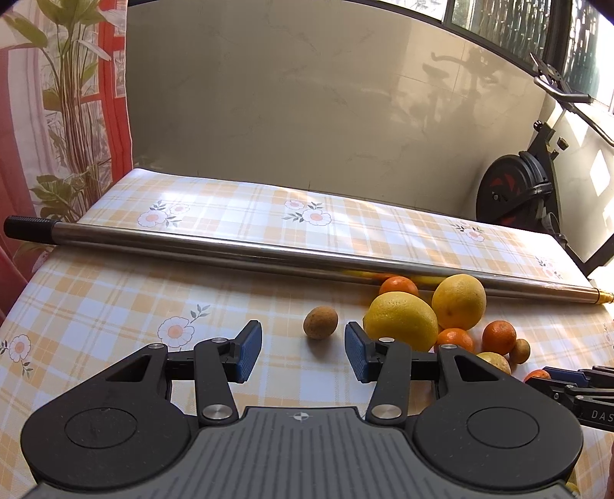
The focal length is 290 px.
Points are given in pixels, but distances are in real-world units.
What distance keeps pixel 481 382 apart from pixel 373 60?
1366mm

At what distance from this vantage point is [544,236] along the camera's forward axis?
49.1 cm

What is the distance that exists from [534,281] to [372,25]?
4.025 ft

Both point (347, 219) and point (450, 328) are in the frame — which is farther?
point (347, 219)

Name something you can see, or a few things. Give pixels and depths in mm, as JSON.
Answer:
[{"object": "exercise bike", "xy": [514, 187], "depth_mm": 1014}, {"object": "small brown fruit", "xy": [320, 323], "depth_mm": 224}]

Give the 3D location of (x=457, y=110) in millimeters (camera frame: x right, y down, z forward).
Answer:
(771, -740, 1136)

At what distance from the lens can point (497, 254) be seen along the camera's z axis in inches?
15.12

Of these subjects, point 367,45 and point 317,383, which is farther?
point 367,45

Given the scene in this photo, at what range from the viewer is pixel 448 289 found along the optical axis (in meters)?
0.24

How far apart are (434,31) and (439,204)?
954 mm

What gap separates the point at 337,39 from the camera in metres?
0.98

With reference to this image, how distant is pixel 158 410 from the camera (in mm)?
56

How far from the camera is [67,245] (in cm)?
26.0

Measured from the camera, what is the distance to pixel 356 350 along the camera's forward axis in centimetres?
11.7

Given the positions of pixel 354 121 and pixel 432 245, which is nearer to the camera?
pixel 432 245

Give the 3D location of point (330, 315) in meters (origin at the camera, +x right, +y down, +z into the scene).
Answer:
(0.023, 0.045, 0.227)

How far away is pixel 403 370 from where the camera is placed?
0.263 feet

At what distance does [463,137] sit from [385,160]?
0.45m
